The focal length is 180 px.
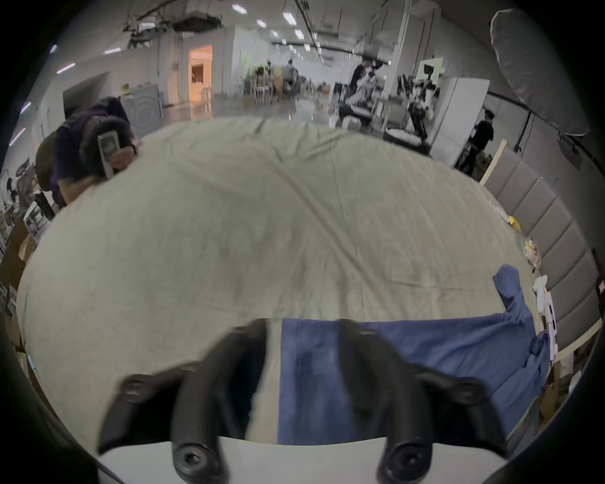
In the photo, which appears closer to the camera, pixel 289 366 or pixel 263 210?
pixel 289 366

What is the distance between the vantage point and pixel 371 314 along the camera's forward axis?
181mm

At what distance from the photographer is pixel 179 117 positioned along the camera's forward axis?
2.898m

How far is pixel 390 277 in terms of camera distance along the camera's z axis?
0.218 m

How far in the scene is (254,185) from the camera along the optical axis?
0.310 m

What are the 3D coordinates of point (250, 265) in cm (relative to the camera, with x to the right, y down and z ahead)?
(-6.1, 2.7, 20.2)

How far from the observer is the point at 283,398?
0.384 ft

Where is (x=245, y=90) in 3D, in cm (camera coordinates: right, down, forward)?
(-187.2, -499.7, 431.4)

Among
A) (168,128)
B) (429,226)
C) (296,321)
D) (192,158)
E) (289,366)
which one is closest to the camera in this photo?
(289,366)

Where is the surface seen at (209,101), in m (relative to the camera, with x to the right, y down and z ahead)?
(-2.936, -4.459, 4.016)

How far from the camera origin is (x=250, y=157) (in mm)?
387

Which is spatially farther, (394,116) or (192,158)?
(394,116)

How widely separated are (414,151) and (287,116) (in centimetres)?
242.8

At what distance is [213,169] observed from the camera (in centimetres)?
33.4

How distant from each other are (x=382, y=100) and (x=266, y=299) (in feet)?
13.900

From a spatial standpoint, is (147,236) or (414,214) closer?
(147,236)

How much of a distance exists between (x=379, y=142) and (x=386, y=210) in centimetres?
55.8

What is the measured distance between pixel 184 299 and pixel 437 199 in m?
0.596

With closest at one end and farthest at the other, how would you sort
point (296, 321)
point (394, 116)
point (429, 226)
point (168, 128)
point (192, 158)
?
1. point (296, 321)
2. point (429, 226)
3. point (192, 158)
4. point (168, 128)
5. point (394, 116)

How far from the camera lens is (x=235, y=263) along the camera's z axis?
7.93 inches

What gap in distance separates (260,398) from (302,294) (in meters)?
0.115

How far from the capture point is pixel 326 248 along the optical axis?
0.770 ft

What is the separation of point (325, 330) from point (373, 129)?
13.131 feet
